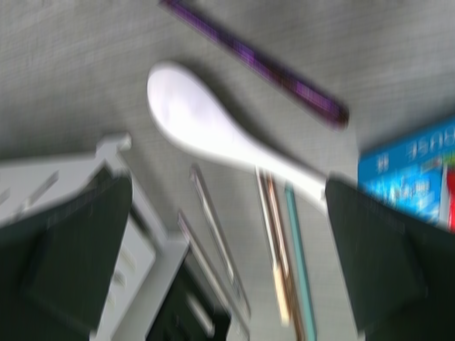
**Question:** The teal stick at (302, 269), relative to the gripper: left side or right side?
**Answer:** Right.

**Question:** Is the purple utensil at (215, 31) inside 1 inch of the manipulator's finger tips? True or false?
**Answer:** False.

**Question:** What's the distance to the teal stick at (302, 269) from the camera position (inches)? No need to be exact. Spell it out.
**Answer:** Ten inches.

